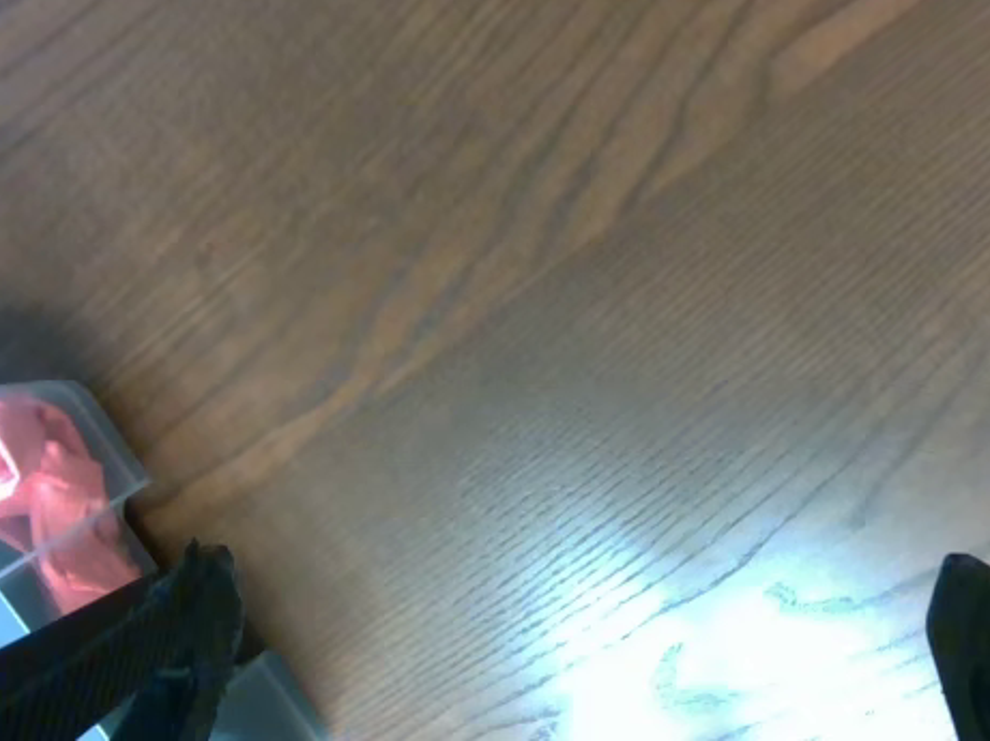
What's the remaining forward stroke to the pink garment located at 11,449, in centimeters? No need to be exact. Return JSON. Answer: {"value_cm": 17}
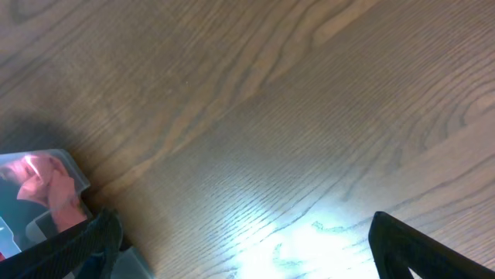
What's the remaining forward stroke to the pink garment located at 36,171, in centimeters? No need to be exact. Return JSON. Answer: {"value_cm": 17}
